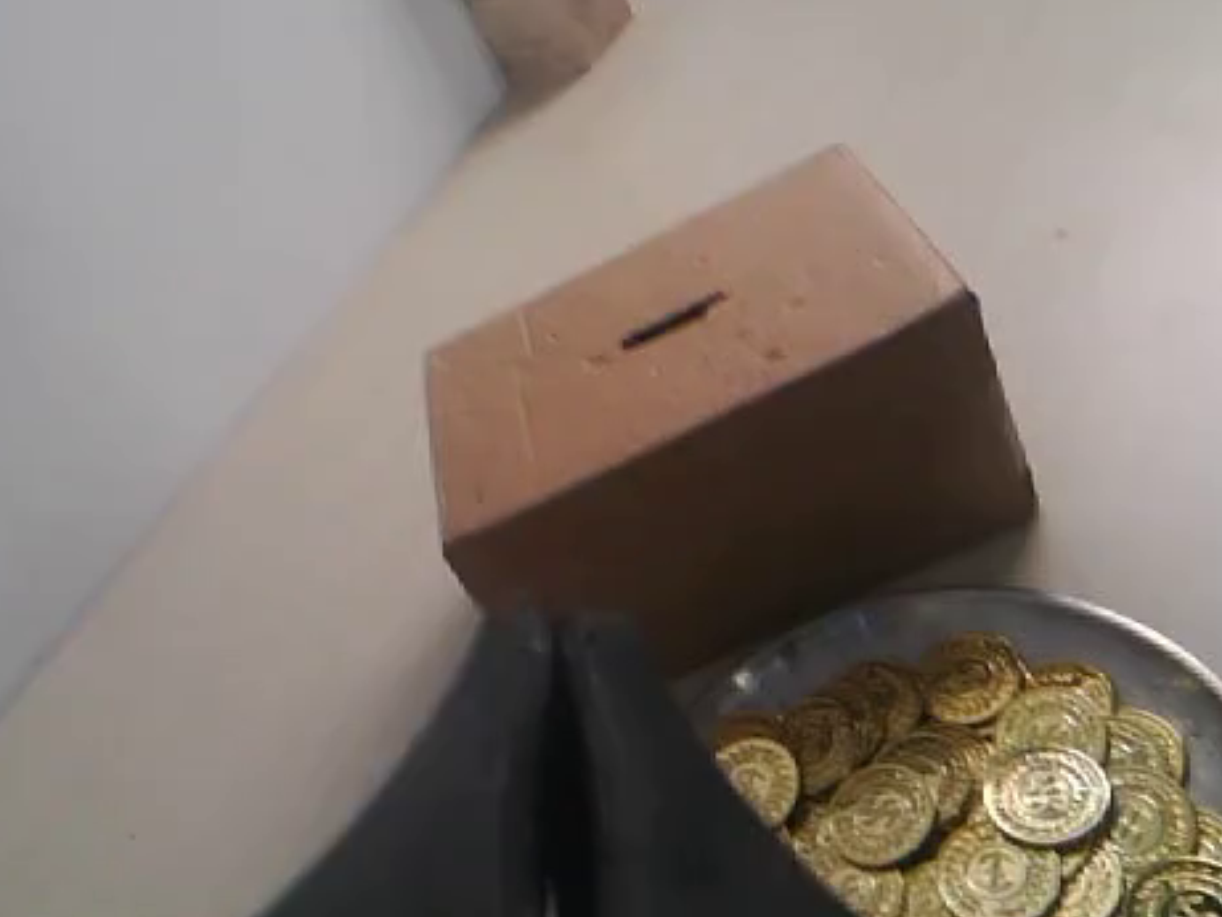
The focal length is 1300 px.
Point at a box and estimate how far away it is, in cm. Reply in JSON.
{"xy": [751, 420], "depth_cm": 42.6}
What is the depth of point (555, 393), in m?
0.477
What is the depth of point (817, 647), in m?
0.454
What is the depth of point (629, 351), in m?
0.476
